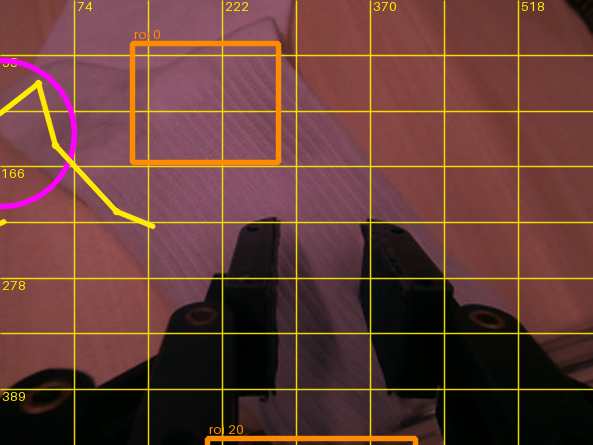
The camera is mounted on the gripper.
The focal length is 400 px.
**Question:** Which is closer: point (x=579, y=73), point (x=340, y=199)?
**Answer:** point (x=340, y=199)

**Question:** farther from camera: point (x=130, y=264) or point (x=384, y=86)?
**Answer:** point (x=384, y=86)

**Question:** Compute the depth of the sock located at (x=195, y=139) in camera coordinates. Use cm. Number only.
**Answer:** 12.6

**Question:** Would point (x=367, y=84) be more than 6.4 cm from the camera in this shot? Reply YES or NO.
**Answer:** YES.

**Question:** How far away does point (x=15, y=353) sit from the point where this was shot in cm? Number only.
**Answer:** 10.1

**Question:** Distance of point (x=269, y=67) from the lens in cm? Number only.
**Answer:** 13.3

